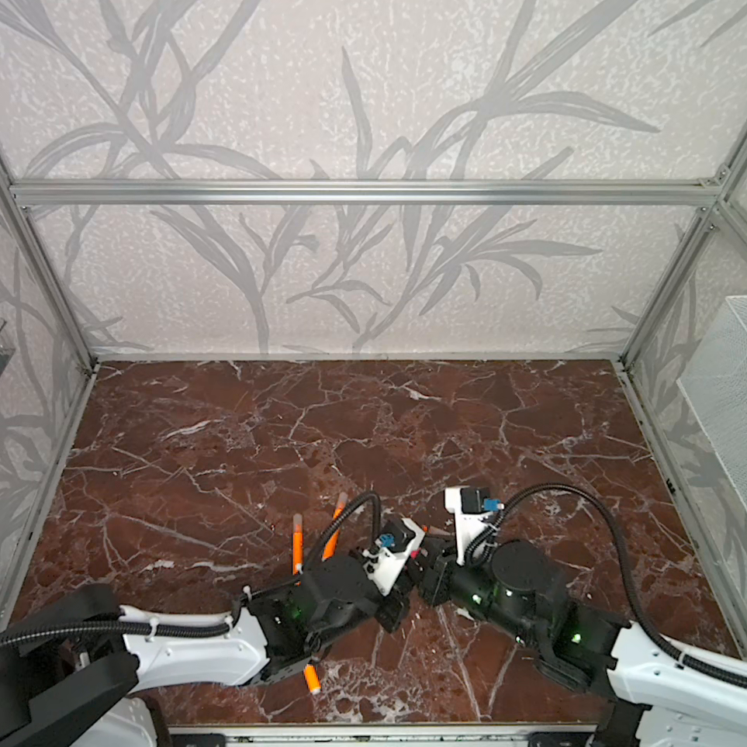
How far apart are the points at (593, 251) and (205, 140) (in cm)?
73.4
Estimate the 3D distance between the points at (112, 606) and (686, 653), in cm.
51.8
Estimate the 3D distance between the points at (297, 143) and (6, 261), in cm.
54.4
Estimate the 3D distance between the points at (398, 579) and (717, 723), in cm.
33.1
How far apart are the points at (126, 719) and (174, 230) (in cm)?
79.2
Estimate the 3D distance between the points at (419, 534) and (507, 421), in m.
0.516
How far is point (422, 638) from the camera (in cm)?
86.4
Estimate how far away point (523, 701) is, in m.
0.809
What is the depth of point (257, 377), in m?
1.206
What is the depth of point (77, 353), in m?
1.228
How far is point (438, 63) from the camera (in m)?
0.839
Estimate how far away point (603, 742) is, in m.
0.660
